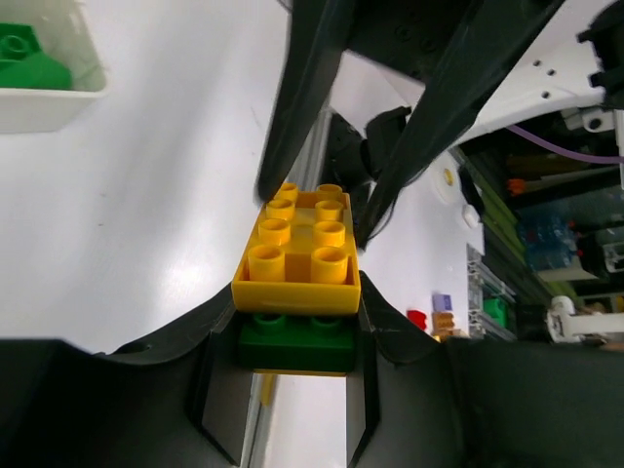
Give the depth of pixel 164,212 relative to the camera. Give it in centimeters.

Somewhere near 38.4cm.

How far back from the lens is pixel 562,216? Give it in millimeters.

About 4104mm from the camera.

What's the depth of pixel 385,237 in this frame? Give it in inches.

That's 26.1in.

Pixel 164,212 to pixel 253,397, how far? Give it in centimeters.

Roughly 21.8cm in a straight line.

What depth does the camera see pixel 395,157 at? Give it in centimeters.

Depth: 11.2cm.

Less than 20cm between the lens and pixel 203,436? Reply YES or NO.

YES

